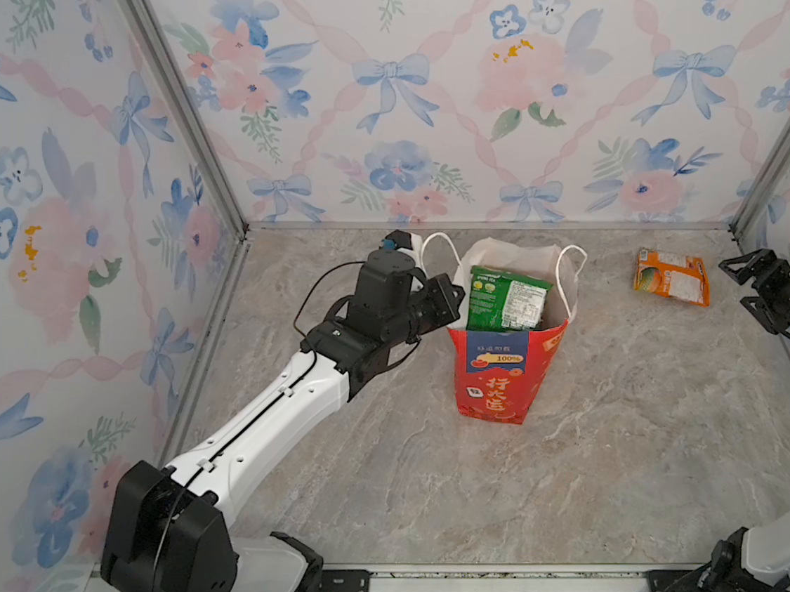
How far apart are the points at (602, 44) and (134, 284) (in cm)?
91.7
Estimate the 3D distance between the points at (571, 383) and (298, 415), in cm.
60.2
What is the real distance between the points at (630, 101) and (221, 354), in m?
0.943
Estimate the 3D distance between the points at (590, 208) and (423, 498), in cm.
75.2
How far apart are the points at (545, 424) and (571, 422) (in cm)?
4.6
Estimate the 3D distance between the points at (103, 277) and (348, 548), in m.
0.554
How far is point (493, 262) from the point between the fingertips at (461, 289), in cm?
10.5
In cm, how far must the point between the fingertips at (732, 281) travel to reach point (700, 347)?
19.3
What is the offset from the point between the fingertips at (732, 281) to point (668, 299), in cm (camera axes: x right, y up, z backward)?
-2.8, -3.9, -20.2
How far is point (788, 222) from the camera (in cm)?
111.6
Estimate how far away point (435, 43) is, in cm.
94.5
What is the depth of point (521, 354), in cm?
77.4
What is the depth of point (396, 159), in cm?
114.0
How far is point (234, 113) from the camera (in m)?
1.037
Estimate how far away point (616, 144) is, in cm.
111.3
